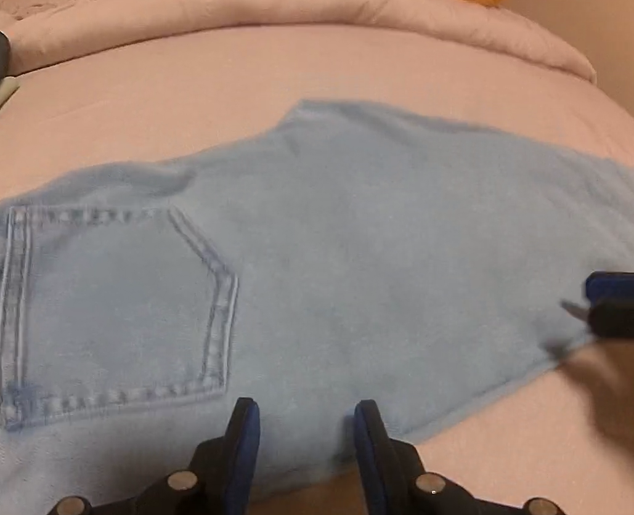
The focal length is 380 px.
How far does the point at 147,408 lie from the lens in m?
0.119

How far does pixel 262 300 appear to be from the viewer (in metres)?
0.161

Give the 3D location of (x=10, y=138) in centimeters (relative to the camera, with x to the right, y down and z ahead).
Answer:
(-28.0, -12.6, 25.4)

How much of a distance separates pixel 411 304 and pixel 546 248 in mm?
116

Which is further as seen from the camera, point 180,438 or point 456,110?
point 456,110

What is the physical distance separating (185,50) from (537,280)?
433 millimetres

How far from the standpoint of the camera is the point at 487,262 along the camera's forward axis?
199 mm

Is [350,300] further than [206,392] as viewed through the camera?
Yes

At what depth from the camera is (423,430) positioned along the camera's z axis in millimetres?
136

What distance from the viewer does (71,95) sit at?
1.008 ft

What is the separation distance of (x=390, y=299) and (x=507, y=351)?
0.208ft

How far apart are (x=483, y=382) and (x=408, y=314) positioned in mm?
48

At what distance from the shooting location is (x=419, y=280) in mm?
186

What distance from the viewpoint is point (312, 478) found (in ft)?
0.390

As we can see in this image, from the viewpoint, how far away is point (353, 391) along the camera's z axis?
14.1cm

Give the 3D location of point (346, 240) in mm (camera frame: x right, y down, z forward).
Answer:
(15, -9, 198)

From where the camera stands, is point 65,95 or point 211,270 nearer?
point 211,270

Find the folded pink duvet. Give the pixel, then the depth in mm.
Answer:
[371, 17], 520 mm
